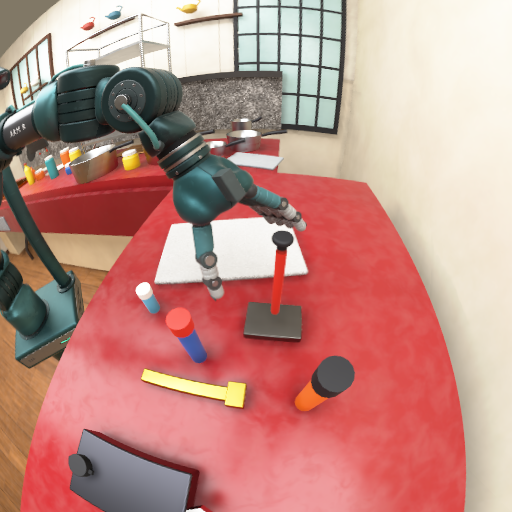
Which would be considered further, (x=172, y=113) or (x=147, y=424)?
(x=147, y=424)

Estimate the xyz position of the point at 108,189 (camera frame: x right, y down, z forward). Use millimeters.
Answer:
(-801, -361, 992)

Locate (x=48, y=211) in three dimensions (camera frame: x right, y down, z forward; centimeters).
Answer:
(-148.4, -31.8, 108.3)

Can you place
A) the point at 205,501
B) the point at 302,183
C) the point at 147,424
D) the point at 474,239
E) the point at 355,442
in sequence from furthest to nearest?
the point at 302,183 > the point at 474,239 > the point at 147,424 > the point at 355,442 > the point at 205,501

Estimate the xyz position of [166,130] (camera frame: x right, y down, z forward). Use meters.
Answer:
(-0.086, -0.121, 0.179)

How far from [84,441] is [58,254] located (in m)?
2.31

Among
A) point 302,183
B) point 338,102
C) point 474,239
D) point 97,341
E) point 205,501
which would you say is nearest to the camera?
point 205,501

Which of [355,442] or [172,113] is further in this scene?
[355,442]

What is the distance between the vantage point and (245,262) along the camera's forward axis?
0.49 metres

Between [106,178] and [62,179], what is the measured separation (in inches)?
24.29

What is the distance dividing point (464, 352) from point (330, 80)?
1.88 metres

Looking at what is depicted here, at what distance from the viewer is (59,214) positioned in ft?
3.59

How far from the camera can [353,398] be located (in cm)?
28.3

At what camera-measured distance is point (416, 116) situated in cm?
63.0

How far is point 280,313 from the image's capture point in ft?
1.28

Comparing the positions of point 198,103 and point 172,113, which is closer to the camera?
point 172,113

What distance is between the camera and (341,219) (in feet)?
2.11

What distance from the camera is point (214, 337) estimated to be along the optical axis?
0.37m

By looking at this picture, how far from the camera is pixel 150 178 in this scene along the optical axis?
0.94 m

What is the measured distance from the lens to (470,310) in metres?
0.40

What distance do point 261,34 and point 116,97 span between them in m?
1.81

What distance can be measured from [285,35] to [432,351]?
200.5 cm

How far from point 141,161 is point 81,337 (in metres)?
1.11
